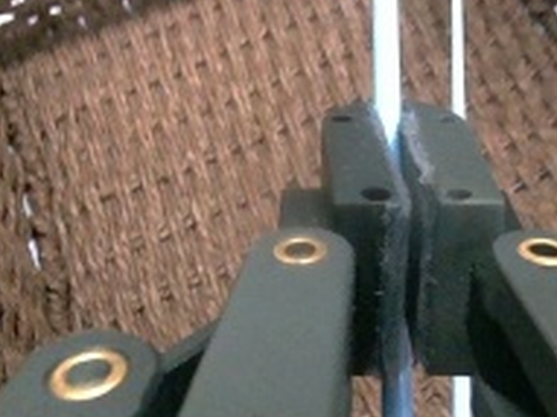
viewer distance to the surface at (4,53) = 12.0 inches.
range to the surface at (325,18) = 12.0 inches.
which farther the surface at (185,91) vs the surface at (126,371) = The surface at (185,91).
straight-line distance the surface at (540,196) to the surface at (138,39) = 7.8 inches.
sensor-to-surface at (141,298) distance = 9.7 inches.
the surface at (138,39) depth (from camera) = 12.1 inches.
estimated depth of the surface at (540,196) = 9.7 inches.
